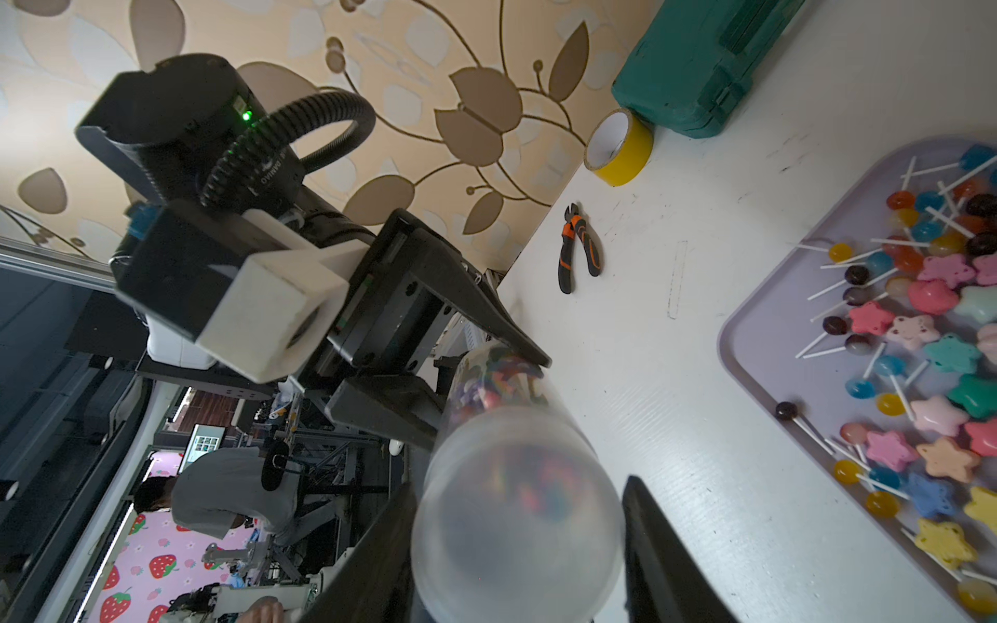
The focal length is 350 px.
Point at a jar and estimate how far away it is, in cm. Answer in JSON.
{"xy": [517, 517], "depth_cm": 8.9}
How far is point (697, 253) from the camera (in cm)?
38.3
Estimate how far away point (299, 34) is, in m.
0.49
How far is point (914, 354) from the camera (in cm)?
23.0
